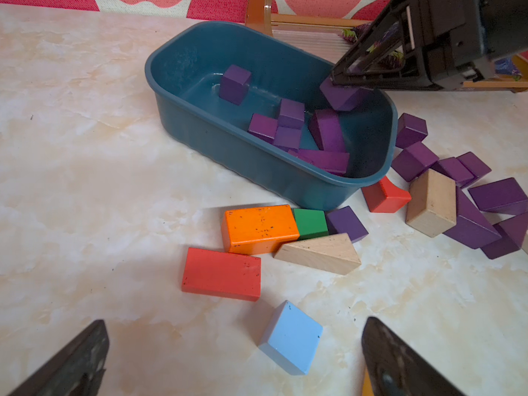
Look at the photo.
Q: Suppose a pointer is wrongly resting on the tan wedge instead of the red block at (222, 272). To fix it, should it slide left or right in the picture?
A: Left.
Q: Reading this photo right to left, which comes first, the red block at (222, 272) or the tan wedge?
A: The tan wedge.
